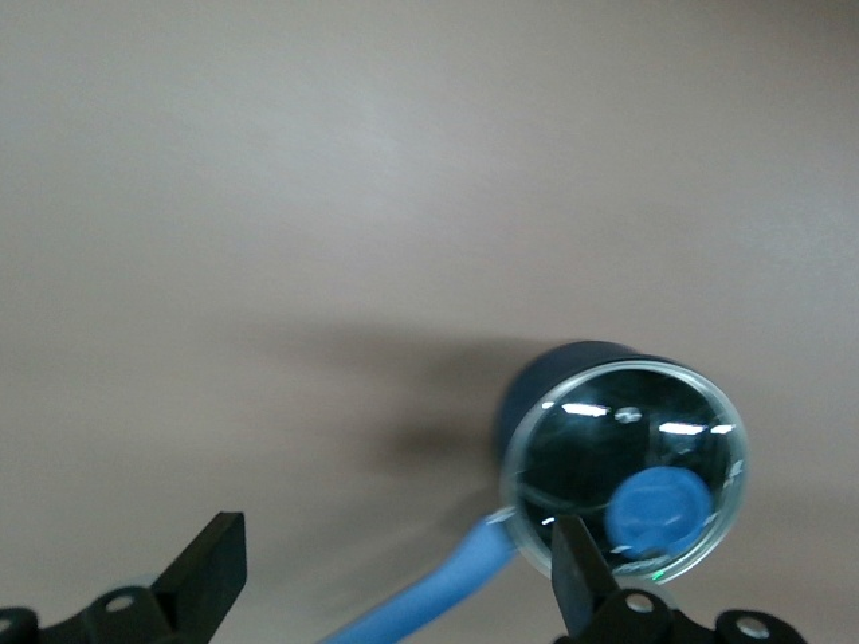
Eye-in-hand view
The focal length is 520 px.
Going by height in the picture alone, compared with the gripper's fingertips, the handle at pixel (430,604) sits lower.
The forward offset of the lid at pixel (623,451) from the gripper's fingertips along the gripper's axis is 18.3 cm.
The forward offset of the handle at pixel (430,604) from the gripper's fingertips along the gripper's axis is 18.5 cm.
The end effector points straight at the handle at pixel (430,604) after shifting 0.8 cm right and 14.8 cm down.
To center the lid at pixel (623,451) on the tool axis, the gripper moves 13.8 cm right and 3.7 cm down.
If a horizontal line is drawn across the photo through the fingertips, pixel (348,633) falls below it.
